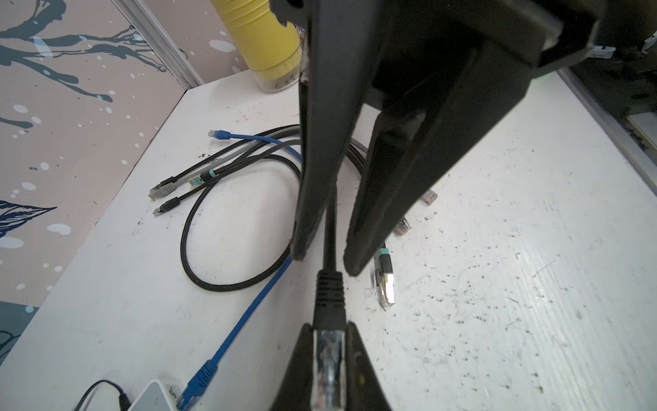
How far is the spot at (413, 147) from where the picture was taken?
Answer:
The image puts the spot at (413, 147) at a depth of 73 millimetres.
So how far away from us is the spot at (319, 390) in this picture?
Answer:
The estimated depth of the spot at (319, 390) from the camera is 76 millimetres.
does the spot at (381, 227) sit closer to the lens than the spot at (580, 87) does
Answer:
Yes
camera to the spot at (91, 120) distance pls
Answer:
The spot at (91, 120) is at a depth of 462 millimetres.
What's the distance to the spot at (249, 245) from the camera position?
Answer:
In camera coordinates, the spot at (249, 245) has a depth of 274 millimetres.
Give me the depth of the spot at (327, 116).
Answer:
The camera sees the spot at (327, 116) at a depth of 64 millimetres.
The spot at (327, 116) is how far from the spot at (580, 87)?
Answer:
Straight-line distance, the spot at (580, 87) to the spot at (327, 116): 329 millimetres.
